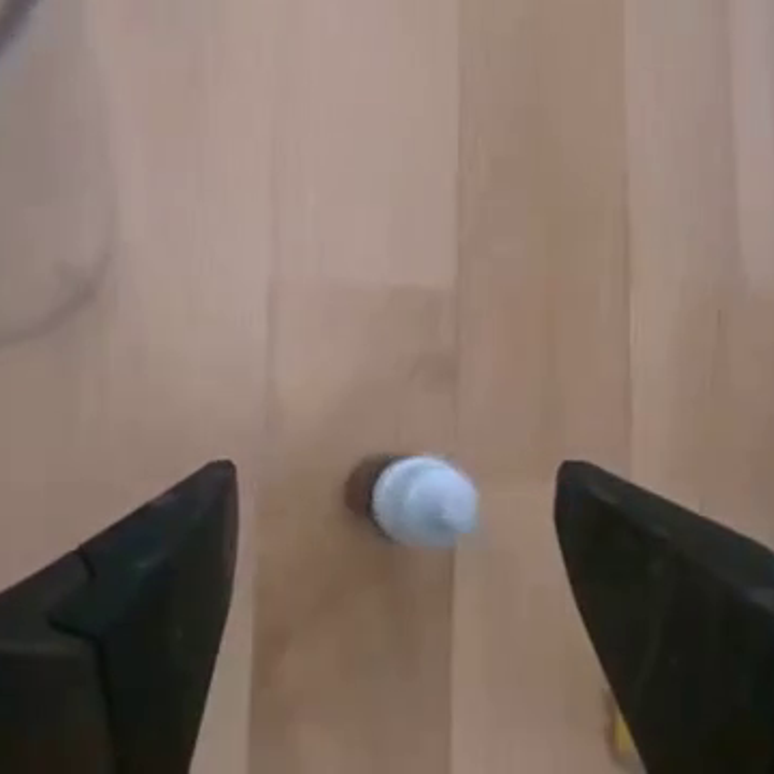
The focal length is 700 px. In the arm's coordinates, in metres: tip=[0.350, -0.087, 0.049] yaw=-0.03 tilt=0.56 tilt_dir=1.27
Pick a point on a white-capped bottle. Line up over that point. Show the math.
White-capped bottle: pixel (422, 499)
Spot straight below the gripper: (322, 506)
Error right in the image ~ 0.018 m
Error up in the image ~ 0.002 m
Image right, in the arm's axes = (cos(yaw), sin(yaw)) = (cos(-0.03), sin(-0.03)) = (1.000, -0.030)
Image up, in the arm's axes = (-sin(yaw), cos(yaw)) = (0.030, 1.000)
Move = error right * image right + error up * image up = 0.018 * (1.000, -0.030) + 0.002 * (0.030, 1.000) = (0.018, 0.001) m
New position = tip + move = (0.350, -0.087) + (0.018, 0.001) = (0.368, -0.086) m
Distance to move = sqrt(0.018**2 + 0.001**2) = 0.018 m
Lined up already (within 0.02 m)? 0.018 < 0.02, so yes
